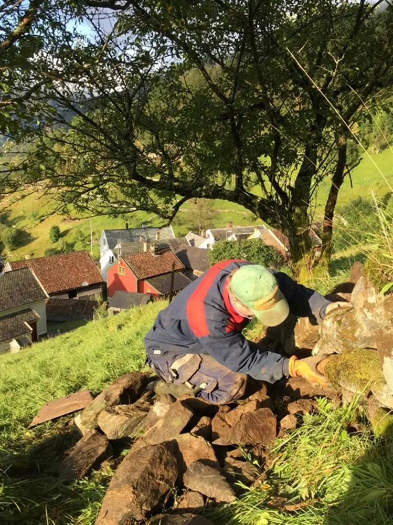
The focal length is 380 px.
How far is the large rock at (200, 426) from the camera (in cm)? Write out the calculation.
Edges: (205, 416), (205, 439)
Actual span ≈ 19.8 cm
Span in pixels = 439 - 416 = 23 px
Depth = focal length * actual span / span in pixels = 380 * 19.8 / 23 = 327.1 cm
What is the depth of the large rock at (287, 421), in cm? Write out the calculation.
Edges: (279, 422), (297, 422)
Actual span ≈ 13.8 cm
Span in pixels = 297 - 279 = 18 px
Depth = focal length * actual span / span in pixels = 380 * 13.8 / 18 = 291.3 cm
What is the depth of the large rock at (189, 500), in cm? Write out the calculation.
Edges: (178, 501), (205, 502)
Actual span ≈ 18.2 cm
Span in pixels = sqrt((205 - 178)^2 + (502 - 501)^2) = 27 px
Depth = focal length * actual span / span in pixels = 380 * 18.2 / 27 = 256.1 cm
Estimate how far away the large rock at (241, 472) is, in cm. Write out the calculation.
Edges: (223, 467), (258, 475)
Actual span ≈ 25.4 cm
Span in pixels = sqrt((258 - 223)^2 + (475 - 467)^2) = 36 px
Depth = focal length * actual span / span in pixels = 380 * 25.4 / 36 = 268.1 cm
